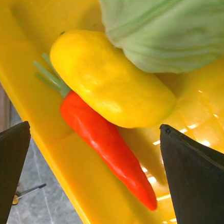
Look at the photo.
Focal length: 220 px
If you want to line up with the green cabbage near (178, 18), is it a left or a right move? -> right
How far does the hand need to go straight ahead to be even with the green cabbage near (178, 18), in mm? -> Estimated 29 mm.
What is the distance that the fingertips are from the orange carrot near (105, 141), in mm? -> roughly 69 mm
